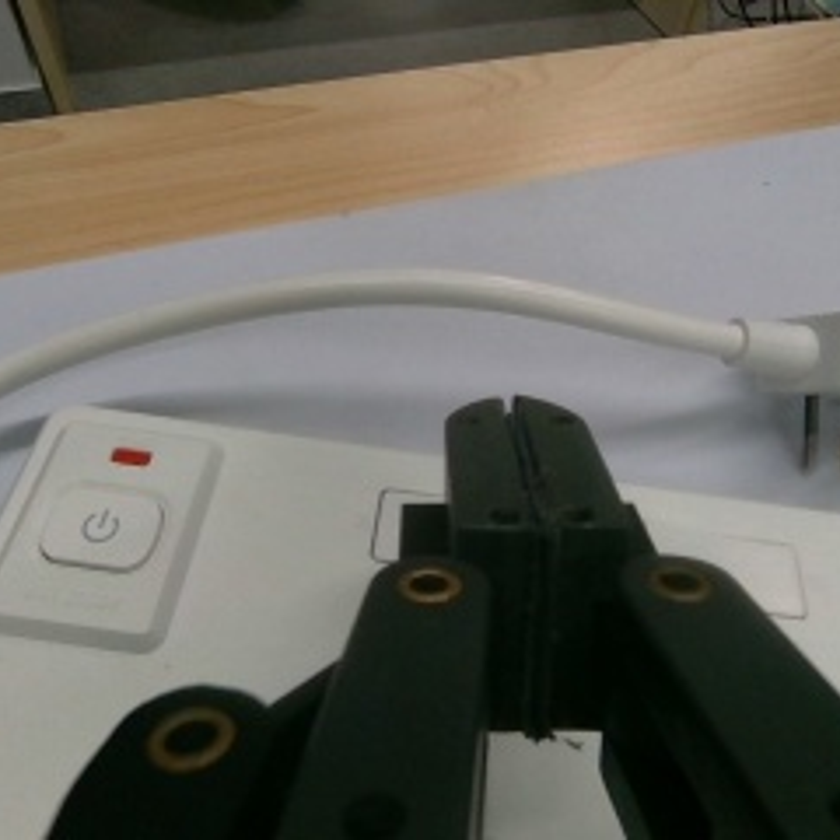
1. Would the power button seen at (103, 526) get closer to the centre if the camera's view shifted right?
No
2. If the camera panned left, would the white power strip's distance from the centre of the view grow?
No
